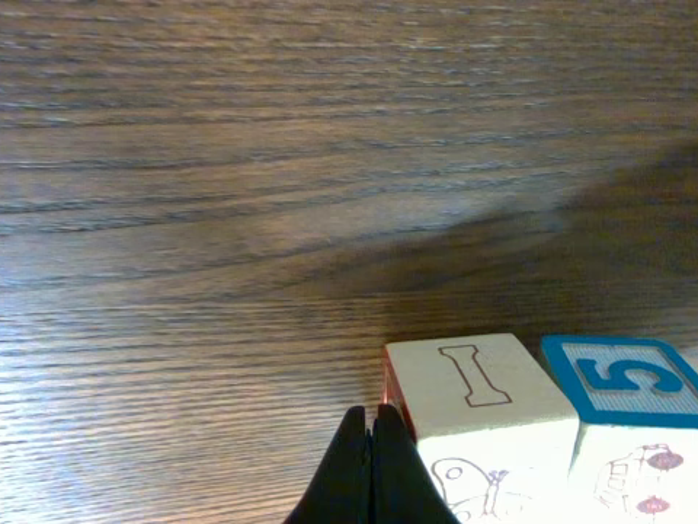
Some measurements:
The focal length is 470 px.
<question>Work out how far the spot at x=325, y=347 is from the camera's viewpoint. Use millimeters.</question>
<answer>~103 millimeters</answer>
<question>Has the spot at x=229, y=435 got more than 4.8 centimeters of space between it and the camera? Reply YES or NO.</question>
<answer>YES</answer>
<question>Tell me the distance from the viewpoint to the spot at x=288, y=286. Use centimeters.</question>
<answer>~9.6 centimeters</answer>
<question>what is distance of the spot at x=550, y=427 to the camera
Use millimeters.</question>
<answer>~80 millimeters</answer>
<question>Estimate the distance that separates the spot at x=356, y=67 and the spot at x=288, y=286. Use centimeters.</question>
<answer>~4.3 centimeters</answer>
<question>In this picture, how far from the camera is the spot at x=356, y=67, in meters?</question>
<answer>~0.083 meters</answer>
